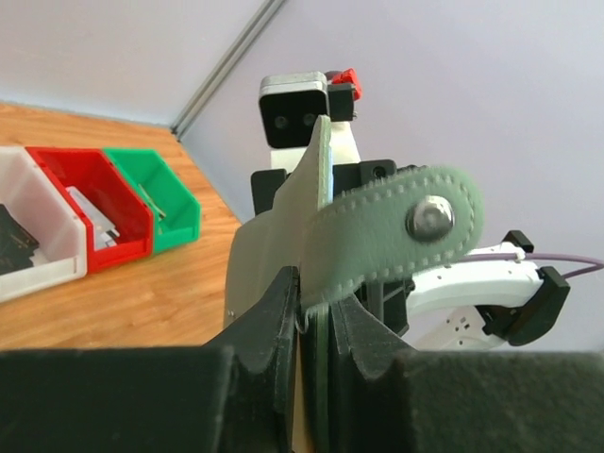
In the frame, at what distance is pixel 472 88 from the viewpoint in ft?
2.598

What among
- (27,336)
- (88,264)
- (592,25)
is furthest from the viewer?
(592,25)

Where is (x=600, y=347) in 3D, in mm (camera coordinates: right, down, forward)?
(571, 232, 745)

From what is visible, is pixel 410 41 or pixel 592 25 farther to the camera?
pixel 410 41

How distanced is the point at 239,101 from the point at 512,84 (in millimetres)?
618

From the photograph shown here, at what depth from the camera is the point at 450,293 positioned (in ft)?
1.332

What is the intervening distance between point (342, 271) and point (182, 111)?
105.9cm

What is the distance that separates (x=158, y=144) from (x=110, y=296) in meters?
0.470

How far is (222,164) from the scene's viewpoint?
106.4 centimetres

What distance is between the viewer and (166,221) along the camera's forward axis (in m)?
0.762

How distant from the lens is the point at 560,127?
28.91 inches

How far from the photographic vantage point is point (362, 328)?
0.091m

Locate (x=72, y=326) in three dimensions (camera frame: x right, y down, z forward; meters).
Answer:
(-0.281, 0.122, 0.505)

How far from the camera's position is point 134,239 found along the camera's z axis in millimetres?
642

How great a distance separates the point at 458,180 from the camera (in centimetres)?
8.9

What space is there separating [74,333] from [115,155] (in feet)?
0.992

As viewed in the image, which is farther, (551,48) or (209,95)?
(209,95)
